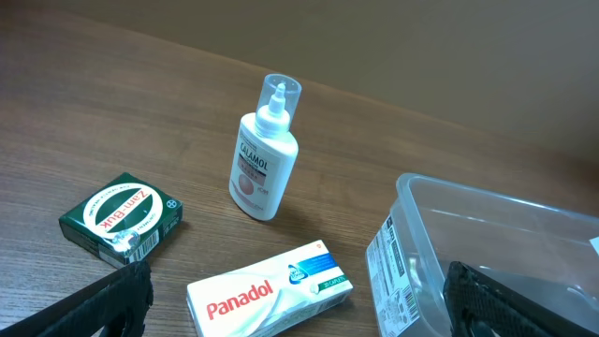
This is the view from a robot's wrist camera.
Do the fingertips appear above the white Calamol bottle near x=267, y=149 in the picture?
Nope.
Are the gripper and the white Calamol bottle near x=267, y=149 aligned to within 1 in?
Nope.
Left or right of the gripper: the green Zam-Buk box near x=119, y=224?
Left.
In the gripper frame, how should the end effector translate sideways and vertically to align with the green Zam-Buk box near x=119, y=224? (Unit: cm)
13.9 cm left, 6.7 cm down.
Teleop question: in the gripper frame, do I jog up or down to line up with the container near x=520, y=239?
Down.
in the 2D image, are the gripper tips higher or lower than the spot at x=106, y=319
Higher.
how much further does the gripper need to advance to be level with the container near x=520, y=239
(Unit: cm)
16.5 cm.
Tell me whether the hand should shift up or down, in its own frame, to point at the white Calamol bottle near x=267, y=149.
Down.
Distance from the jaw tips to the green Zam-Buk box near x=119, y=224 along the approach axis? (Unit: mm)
117 mm.
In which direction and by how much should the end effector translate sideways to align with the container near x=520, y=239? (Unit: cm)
21.5 cm right.
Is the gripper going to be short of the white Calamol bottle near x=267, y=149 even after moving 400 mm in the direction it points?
Nope.
